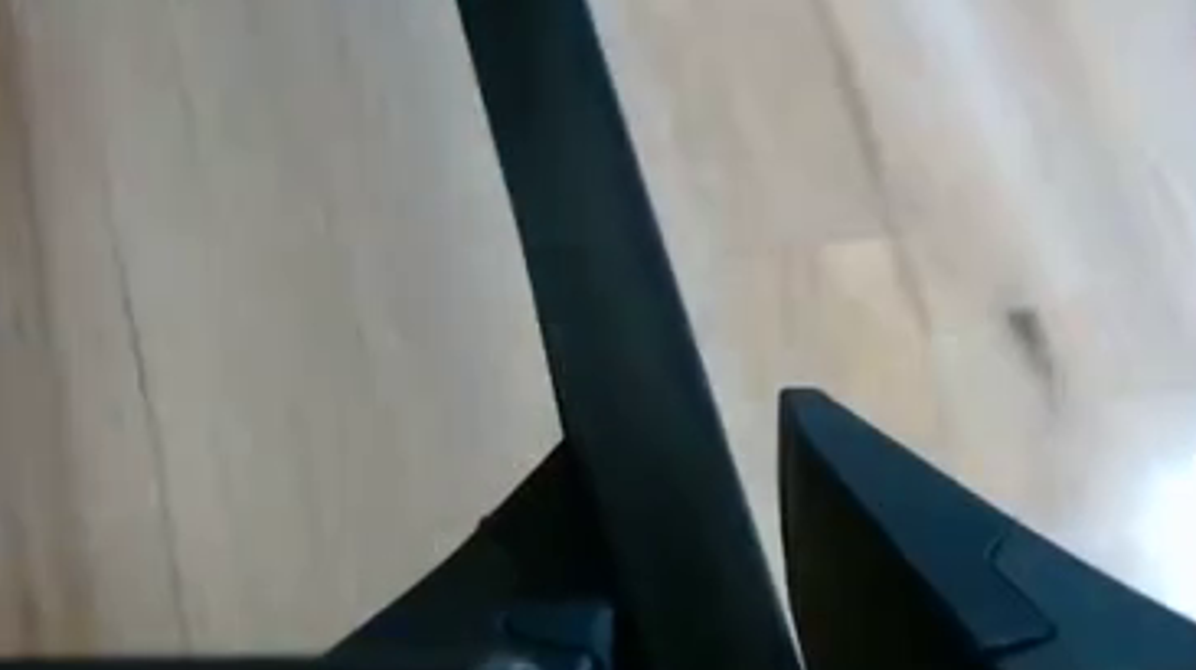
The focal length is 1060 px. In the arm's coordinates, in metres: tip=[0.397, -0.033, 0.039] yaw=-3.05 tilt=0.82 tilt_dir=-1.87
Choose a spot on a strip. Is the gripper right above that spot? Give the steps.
Strip: at (615, 406)
Going straight down, the gripper lands at: (546, 518)
Error right in the image ~ -0.023 m, after correcting for the viewing angle (in raw pixels, the point is right of the landing spot)
Error up in the image ~ -0.005 m, after correcting for the viewing angle (in raw pixels, the point is above the landing spot)
Image right, in the arm's axes = (cos(yaw), sin(yaw)) = (cos(-3.05), sin(-3.05)) = (-0.996, -0.091)
Image up, in the arm's axes = (-sin(yaw), cos(yaw)) = (0.091, -0.996)
Move = error right * image right + error up * image up = -0.023 * (-0.996, -0.091) + (-0.005) * (0.091, -0.996) = (0.022, 0.007) m
Target = tip + move = (0.397, -0.033) + (0.022, 0.007) = (0.419, -0.026) m
Length of the move = sqrt(0.022**2 + 0.007**2) = 0.023 m
Lined up (within 0.02 m)? 0.023 >= 0.02, so no
